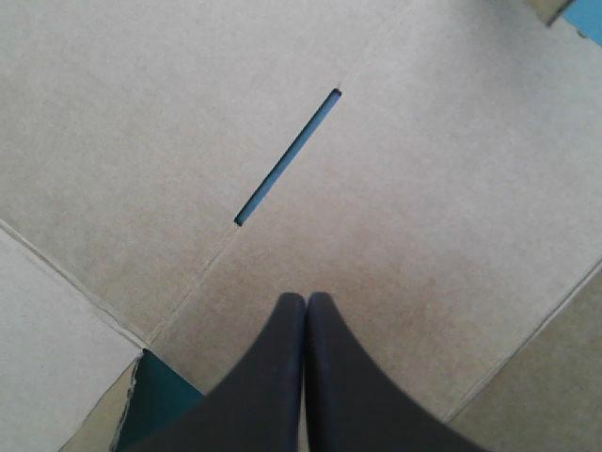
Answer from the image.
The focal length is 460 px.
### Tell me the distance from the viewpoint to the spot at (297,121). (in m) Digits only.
0.165

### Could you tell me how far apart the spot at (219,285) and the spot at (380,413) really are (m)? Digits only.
0.113

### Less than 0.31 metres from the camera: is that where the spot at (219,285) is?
yes

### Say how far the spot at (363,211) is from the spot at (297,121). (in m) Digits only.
0.040

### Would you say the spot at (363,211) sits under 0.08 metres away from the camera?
no

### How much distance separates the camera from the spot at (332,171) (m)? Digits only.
0.166

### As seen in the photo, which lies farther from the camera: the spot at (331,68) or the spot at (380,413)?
spot at (331,68)

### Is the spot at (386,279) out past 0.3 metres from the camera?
no

